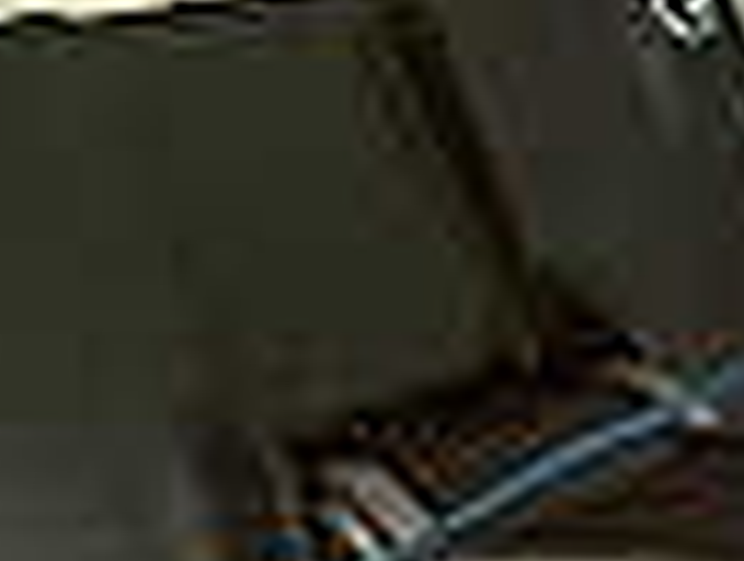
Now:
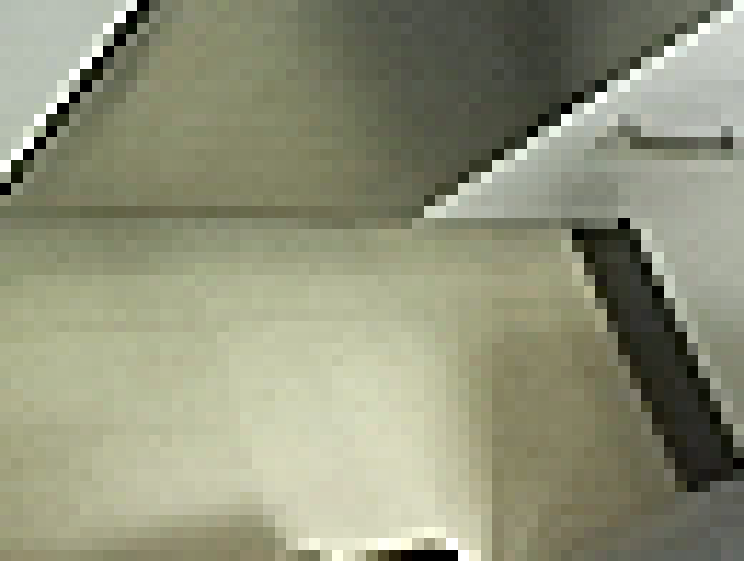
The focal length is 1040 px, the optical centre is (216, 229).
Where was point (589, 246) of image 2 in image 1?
out of view
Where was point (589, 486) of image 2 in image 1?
out of view
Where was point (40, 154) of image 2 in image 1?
out of view
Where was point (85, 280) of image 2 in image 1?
out of view
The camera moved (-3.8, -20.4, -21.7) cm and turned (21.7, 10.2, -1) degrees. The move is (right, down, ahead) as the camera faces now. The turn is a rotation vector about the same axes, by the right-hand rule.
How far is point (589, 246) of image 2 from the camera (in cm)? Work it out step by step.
Same point in image 1: out of view, so can't triangulate
Depth ≈ 177.1 cm
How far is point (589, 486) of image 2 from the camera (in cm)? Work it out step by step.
Same point in image 1: out of view, so can't triangulate
Depth ≈ 152.0 cm
